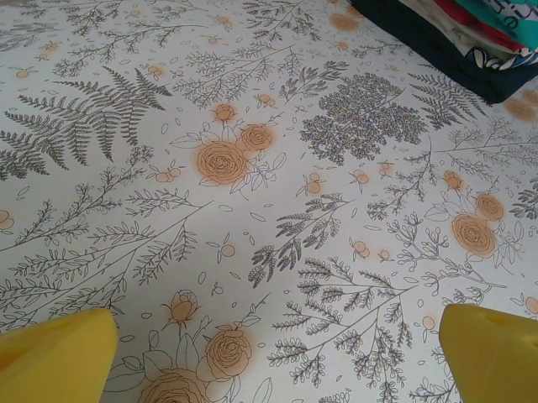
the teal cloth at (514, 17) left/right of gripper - right
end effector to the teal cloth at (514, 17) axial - 30.7 cm
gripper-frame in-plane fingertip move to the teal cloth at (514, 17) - right 24.1 cm / up 9.7 cm
